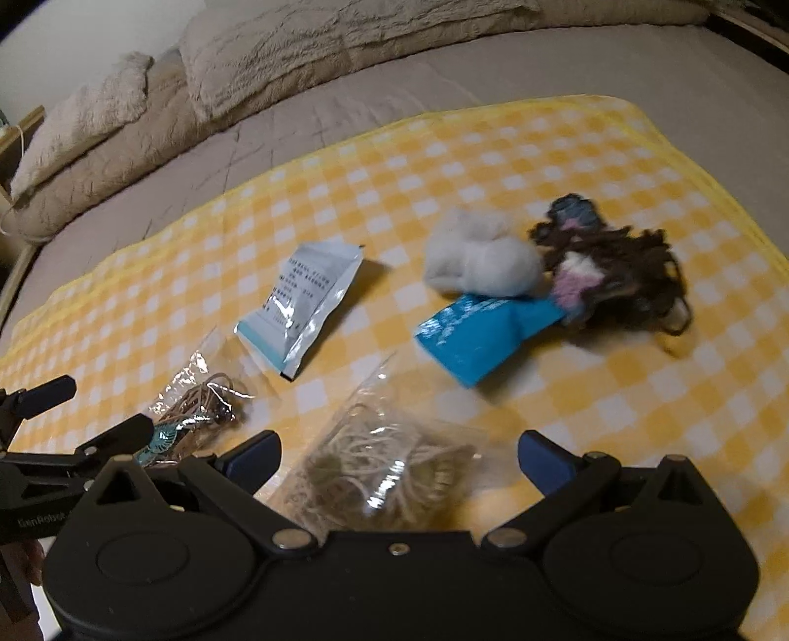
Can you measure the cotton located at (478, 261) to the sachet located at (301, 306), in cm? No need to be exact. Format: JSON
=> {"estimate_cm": 11}
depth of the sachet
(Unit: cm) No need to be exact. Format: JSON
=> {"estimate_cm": 22}
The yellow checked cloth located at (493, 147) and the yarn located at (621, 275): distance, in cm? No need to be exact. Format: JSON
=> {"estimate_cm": 20}
